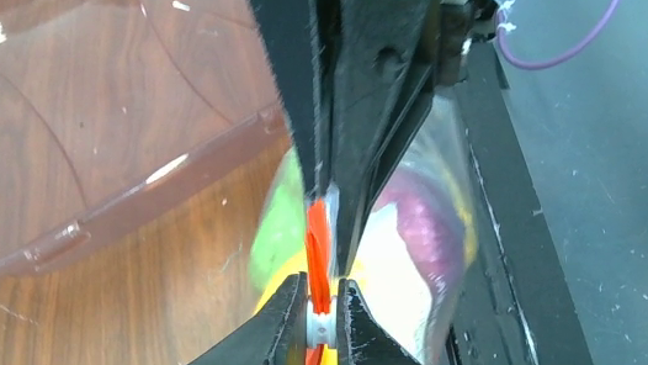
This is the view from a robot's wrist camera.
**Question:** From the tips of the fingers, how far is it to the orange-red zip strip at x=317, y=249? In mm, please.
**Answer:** Something like 14 millimetres.

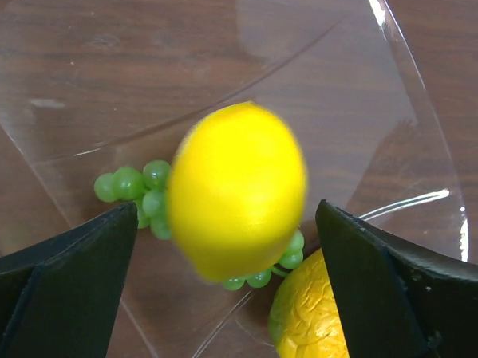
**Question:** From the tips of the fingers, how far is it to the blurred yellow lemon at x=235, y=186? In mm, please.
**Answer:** Something like 17 millimetres.

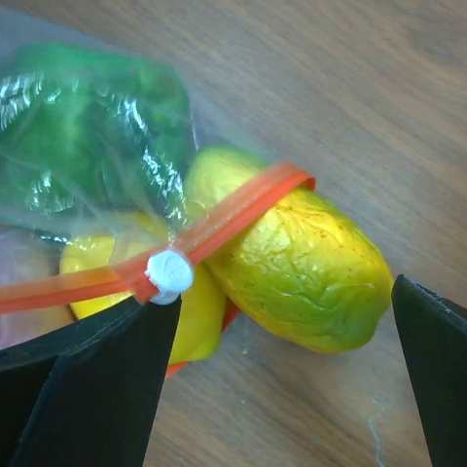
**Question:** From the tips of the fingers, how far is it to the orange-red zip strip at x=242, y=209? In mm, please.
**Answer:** Something like 34 millimetres.

